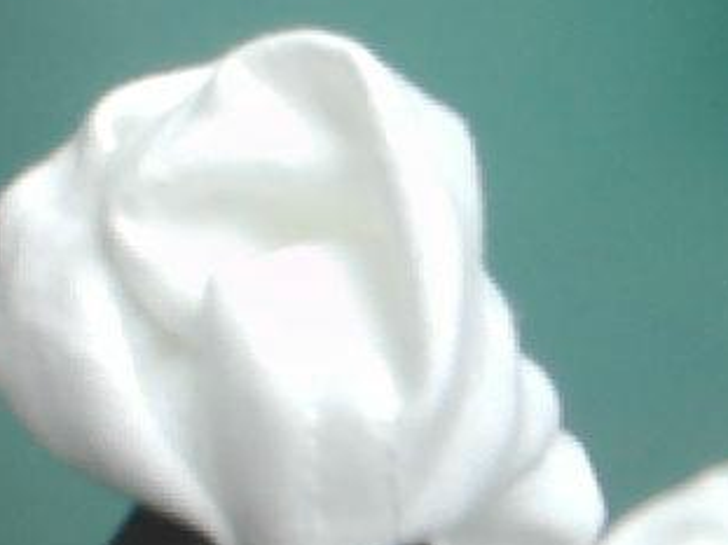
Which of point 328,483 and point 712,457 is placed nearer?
point 328,483

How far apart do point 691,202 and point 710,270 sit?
43 millimetres

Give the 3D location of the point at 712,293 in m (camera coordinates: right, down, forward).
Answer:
(0.179, 0.010, 0.623)

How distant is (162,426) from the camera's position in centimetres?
9.9

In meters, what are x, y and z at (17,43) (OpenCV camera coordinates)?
(-0.189, -0.125, 0.614)

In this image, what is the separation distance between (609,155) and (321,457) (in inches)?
23.15

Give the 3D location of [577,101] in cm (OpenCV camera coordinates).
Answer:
(12.2, -9.9, 67.4)

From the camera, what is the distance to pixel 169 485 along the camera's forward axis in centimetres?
9.6

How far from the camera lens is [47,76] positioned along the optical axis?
1.995ft

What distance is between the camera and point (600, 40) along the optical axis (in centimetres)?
70.5

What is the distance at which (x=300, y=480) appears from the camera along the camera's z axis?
9.1 cm

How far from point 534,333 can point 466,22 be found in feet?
0.693

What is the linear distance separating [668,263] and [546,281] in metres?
0.071

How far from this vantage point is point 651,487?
1.818ft

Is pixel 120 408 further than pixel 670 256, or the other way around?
pixel 670 256

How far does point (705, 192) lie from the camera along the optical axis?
0.658 m

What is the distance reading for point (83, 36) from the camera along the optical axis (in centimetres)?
62.8

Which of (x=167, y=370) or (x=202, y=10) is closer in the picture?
(x=167, y=370)

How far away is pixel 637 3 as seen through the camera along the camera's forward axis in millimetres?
730

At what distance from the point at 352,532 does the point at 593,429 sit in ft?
1.600

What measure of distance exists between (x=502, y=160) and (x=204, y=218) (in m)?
0.542
